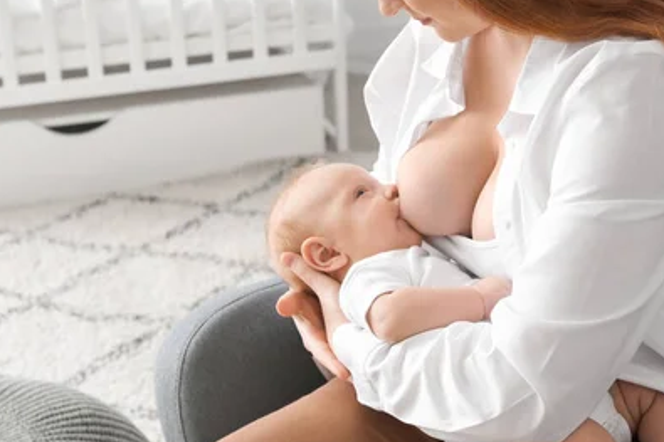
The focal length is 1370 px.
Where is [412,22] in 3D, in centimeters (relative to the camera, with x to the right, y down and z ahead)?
(9, -23, 160)

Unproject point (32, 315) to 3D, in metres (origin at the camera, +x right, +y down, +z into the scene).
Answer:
(-0.60, 0.19, 2.78)

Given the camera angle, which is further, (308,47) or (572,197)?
(308,47)

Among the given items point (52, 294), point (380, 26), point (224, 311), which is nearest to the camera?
point (224, 311)

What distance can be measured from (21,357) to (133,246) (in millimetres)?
492

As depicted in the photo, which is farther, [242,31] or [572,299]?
[242,31]

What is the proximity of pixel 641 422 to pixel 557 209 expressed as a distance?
248 mm

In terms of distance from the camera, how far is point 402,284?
1394 millimetres

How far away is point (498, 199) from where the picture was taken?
4.47 ft

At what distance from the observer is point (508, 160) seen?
1369mm

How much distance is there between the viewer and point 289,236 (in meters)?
1.52

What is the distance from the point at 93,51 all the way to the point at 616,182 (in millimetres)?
2180

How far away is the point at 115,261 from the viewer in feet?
9.80

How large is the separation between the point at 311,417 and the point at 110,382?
117 centimetres

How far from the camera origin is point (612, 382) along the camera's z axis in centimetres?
128

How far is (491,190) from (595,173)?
233 millimetres

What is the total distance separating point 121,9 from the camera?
127 inches

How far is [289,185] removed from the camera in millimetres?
1575

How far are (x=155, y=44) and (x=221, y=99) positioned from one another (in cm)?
22

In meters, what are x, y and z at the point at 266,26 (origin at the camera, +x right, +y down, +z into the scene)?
(-0.16, -0.48, 3.33)

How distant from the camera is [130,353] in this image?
8.59ft

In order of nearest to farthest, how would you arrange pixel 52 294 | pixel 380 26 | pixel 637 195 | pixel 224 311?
pixel 637 195, pixel 224 311, pixel 52 294, pixel 380 26

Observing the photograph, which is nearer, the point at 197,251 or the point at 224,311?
the point at 224,311
